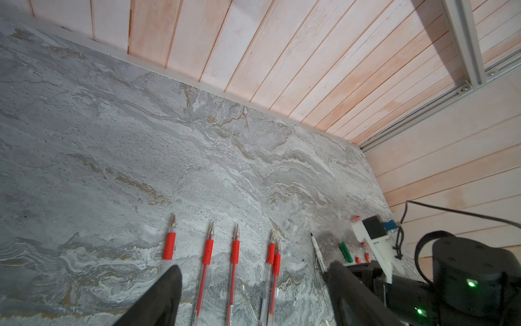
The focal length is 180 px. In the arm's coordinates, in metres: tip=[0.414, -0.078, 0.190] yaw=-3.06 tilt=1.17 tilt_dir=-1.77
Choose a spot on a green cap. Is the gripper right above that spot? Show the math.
Green cap: pixel (345, 252)
Where the gripper would land: (175, 290)
Offset right in the image ≈ 0.349 m
Offset up in the image ≈ 0.077 m
Image right, in the arm's axes = (cos(yaw), sin(yaw)) = (cos(-3.06), sin(-3.06)) = (-0.997, -0.082)
Image up, in the arm's axes = (-sin(yaw), cos(yaw)) = (0.082, -0.997)
Move = offset right × image right + offset up × image up = 0.349 × (-0.997, -0.082) + 0.077 × (0.082, -0.997) = (-0.342, -0.105) m
New position = tip + move = (0.414, -0.078) + (-0.342, -0.105) = (0.072, -0.183) m
Distance to move = √((-0.342)² + (-0.105)²) = 0.358 m
Lined up (within 0.02 m)? 0.358 ≥ 0.02, so no
